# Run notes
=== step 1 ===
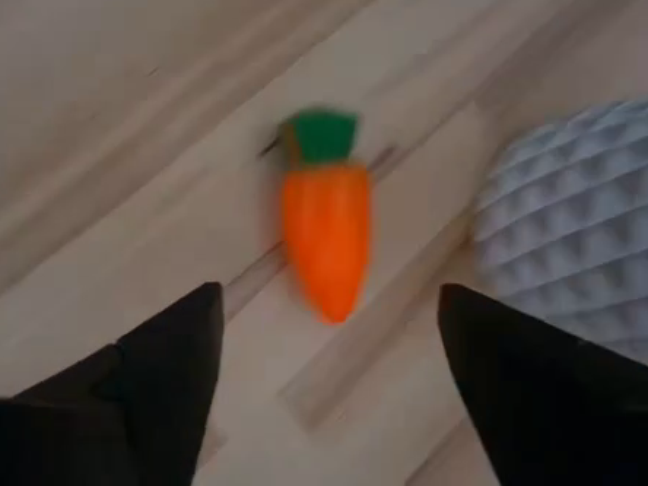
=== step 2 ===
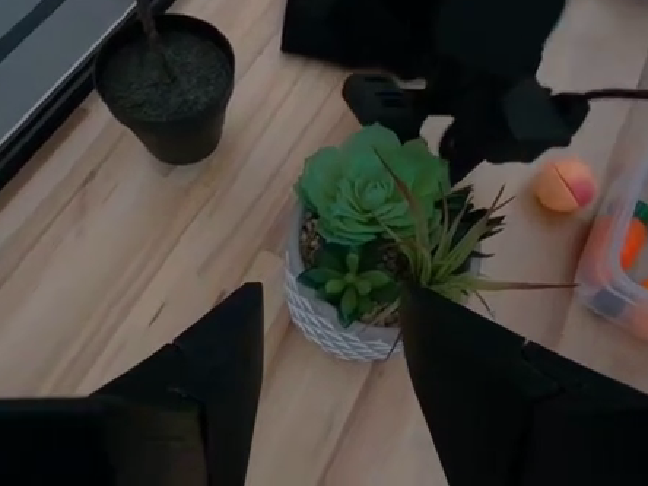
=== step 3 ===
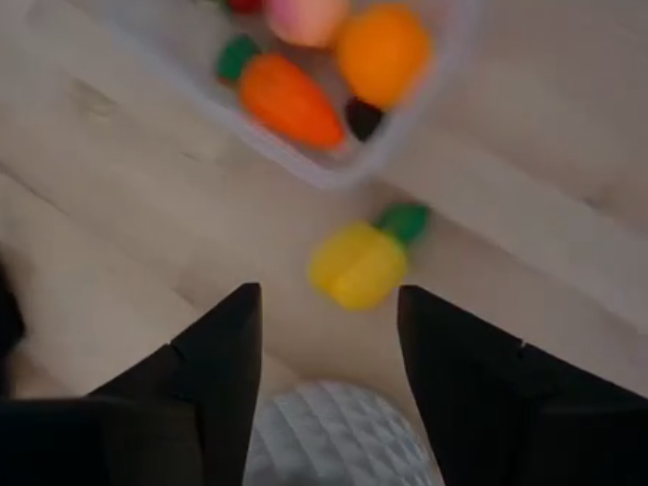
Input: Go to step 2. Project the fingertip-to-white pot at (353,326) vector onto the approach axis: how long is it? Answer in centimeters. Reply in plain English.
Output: Around 15.6 centimeters to go.
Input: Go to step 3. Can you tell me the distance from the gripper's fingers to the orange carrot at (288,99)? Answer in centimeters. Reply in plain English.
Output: Distance is 18.4 centimeters.
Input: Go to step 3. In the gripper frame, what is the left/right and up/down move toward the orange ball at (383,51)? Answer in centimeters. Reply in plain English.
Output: 3.7 centimeters right and 5.8 centimeters up to line up with the orange ball at (383,51).
